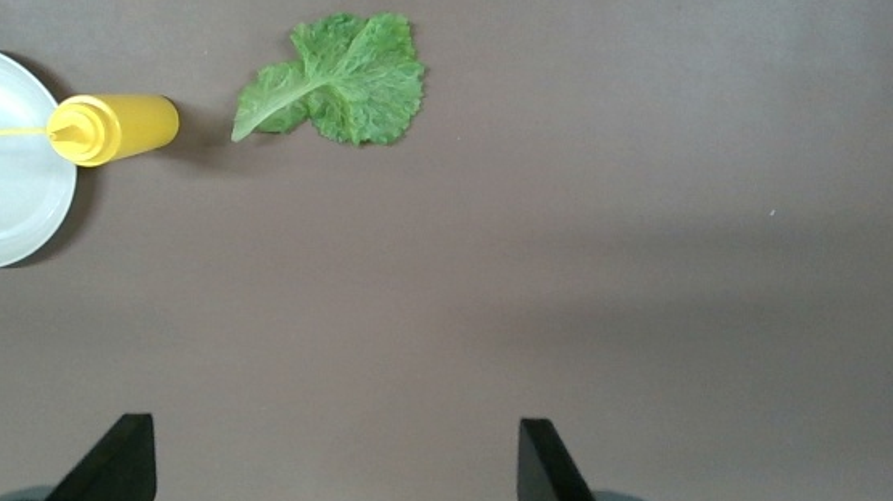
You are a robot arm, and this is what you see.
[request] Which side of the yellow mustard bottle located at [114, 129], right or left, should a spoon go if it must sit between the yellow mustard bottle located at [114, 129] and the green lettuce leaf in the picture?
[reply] Right.
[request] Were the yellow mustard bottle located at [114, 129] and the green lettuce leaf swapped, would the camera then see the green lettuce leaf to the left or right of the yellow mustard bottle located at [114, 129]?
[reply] Left.
